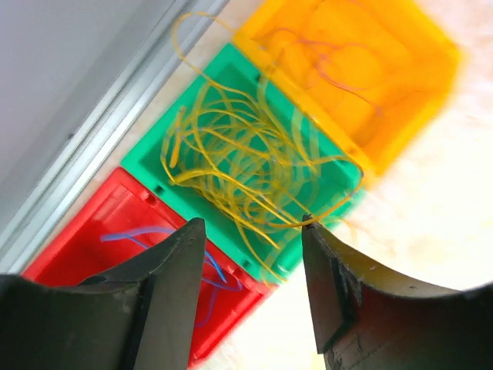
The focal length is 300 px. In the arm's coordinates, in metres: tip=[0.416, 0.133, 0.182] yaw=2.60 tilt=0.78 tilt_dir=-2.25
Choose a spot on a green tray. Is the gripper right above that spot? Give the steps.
Green tray: pixel (229, 68)
Going straight down, the gripper lands at: (236, 193)
Offset right in the image: about -0.006 m
Offset up in the image: about 0.098 m
Image right, in the arm's axes = (cos(yaw), sin(yaw)) = (cos(2.60), sin(2.60)) = (-0.857, 0.516)
Image up, in the arm's axes = (-sin(yaw), cos(yaw)) = (-0.516, -0.857)
Move = offset right * image right + offset up * image up = -0.006 * (-0.857, 0.516) + 0.098 * (-0.516, -0.857) = (-0.045, -0.087) m
Target = tip + move = (0.416, 0.133) + (-0.045, -0.087) = (0.371, 0.046) m
Length of the move = sqrt((-0.045)^2 + (-0.087)^2) = 0.098 m
Lined up (within 0.02 m)? 0.098 >= 0.02, so no
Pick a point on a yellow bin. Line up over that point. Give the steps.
Yellow bin: pixel (367, 67)
Going straight down, the gripper lands at: (236, 193)
Offset right in the image: about 0.135 m
Offset up in the image: about 0.121 m
Image right, in the arm's axes = (cos(yaw), sin(yaw)) = (cos(2.60), sin(2.60)) = (-0.857, 0.516)
Image up, in the arm's axes = (-sin(yaw), cos(yaw)) = (-0.516, -0.857)
Move = offset right * image right + offset up * image up = 0.135 * (-0.857, 0.516) + 0.121 * (-0.516, -0.857) = (-0.178, -0.034) m
Target = tip + move = (0.416, 0.133) + (-0.178, -0.034) = (0.238, 0.099) m
Length of the move = sqrt((-0.178)^2 + (-0.034)^2) = 0.181 m
Lined up already (within 0.02 m)? 0.181 >= 0.02, so no
